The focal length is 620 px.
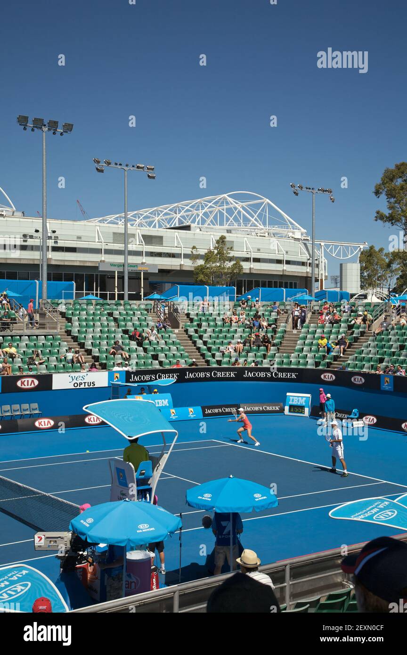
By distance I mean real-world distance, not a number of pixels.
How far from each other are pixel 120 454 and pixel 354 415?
11.4 metres

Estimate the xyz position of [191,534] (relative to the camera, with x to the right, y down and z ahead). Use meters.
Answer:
(-0.27, 4.65, 14.02)

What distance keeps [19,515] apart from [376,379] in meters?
19.1

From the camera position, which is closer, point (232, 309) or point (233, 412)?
point (233, 412)

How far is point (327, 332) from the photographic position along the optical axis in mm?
35656

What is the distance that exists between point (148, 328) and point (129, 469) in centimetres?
2397

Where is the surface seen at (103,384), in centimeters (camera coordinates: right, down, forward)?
(-477, 273, 2972)

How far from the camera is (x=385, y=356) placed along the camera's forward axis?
103 feet

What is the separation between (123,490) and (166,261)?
66871 millimetres

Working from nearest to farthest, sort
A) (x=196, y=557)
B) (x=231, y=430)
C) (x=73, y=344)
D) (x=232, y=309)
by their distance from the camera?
(x=196, y=557) < (x=231, y=430) < (x=73, y=344) < (x=232, y=309)

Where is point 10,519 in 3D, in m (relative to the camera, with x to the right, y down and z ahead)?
(-4.57, 4.54, 14.77)

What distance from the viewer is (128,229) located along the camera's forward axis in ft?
252

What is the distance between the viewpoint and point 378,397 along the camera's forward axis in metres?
29.2

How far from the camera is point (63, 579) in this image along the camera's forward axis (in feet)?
36.9

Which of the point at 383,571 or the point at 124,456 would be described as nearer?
the point at 383,571

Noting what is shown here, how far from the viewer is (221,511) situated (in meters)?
10.3

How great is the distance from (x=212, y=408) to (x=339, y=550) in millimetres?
24130

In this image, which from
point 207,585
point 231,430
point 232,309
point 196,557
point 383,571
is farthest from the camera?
point 232,309

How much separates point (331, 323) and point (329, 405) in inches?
444

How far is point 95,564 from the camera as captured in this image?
35.2 ft

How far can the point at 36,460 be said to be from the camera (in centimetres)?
2145

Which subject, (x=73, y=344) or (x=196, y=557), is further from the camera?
(x=73, y=344)
